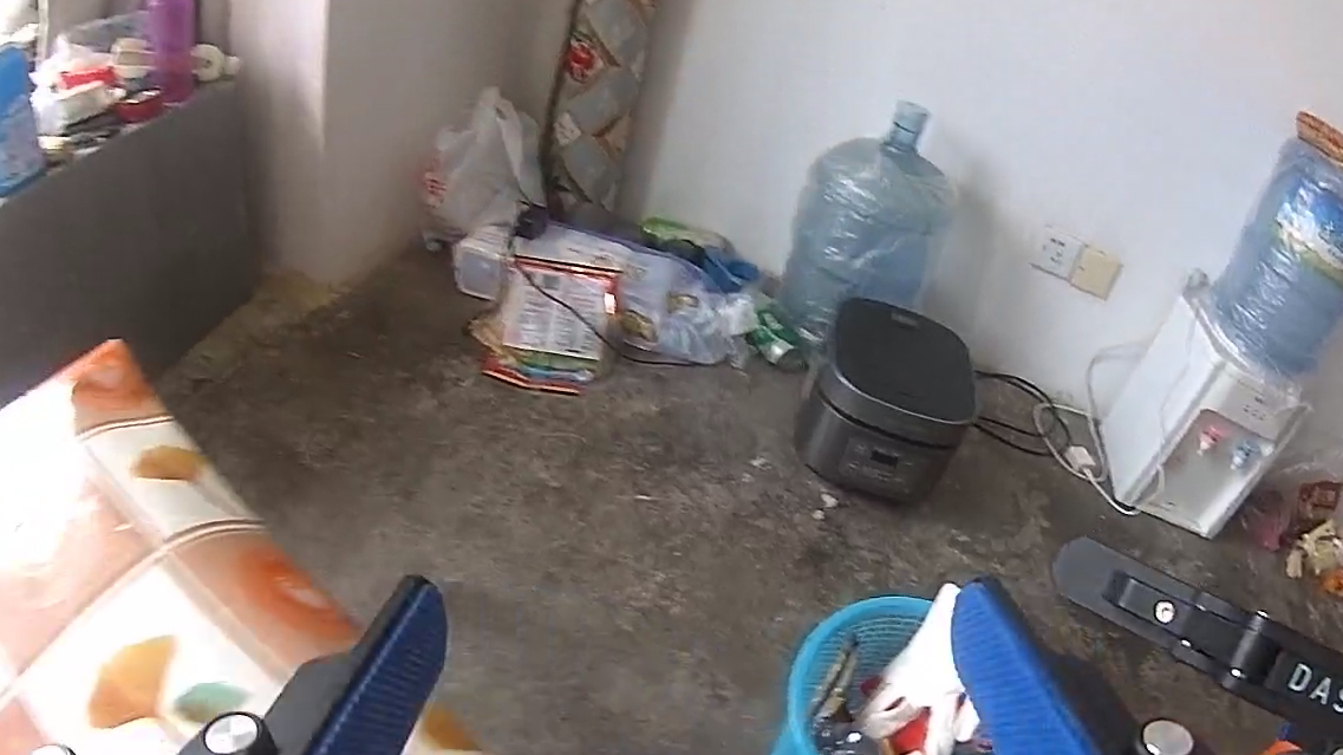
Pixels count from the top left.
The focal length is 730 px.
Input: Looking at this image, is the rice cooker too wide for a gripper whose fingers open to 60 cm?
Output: no
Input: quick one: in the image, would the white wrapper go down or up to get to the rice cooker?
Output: up
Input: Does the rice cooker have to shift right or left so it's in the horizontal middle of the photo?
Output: left
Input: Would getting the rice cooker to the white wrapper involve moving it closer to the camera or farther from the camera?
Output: closer
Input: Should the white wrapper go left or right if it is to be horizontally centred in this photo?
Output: left
